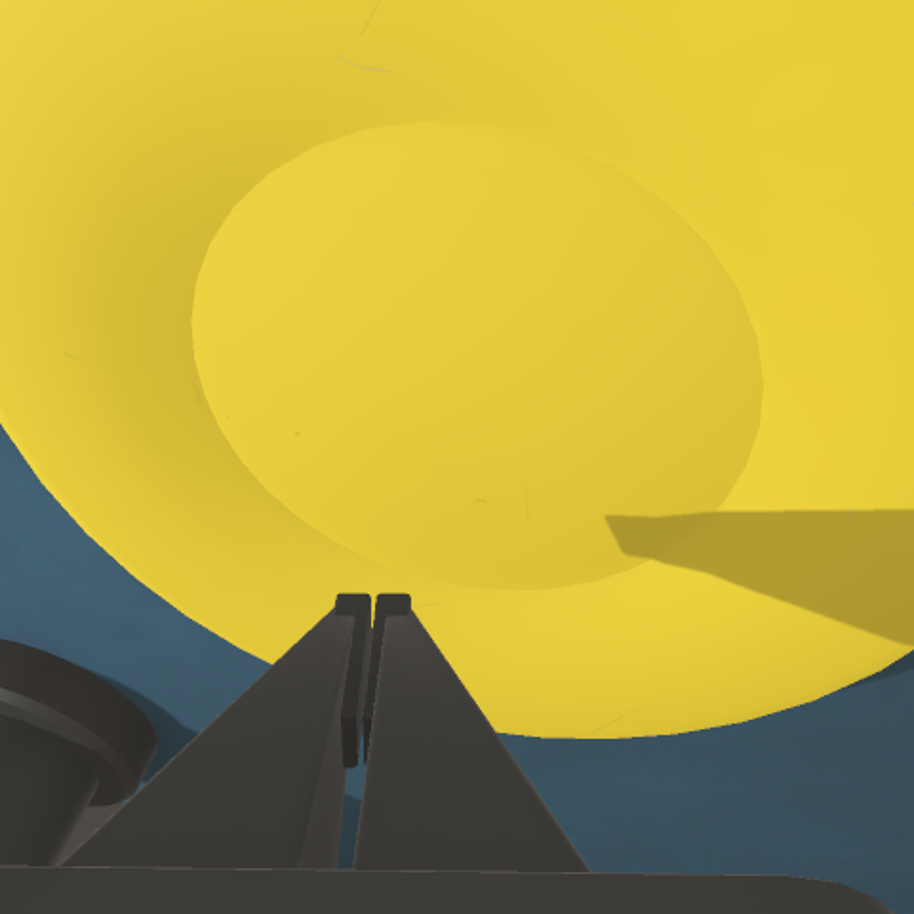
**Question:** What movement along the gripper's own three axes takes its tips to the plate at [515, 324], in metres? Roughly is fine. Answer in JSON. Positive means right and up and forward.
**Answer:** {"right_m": 0.03, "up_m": 0.05, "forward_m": 0.01}

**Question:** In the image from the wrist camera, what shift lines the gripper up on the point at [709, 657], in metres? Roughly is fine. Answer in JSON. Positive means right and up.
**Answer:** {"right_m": 0.07, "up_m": -0.02}

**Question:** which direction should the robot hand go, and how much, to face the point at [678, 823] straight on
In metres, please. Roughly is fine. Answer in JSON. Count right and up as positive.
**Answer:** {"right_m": 0.09, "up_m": -0.12}

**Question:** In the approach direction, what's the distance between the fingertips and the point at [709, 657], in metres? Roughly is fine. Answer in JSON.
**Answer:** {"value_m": 0.02}

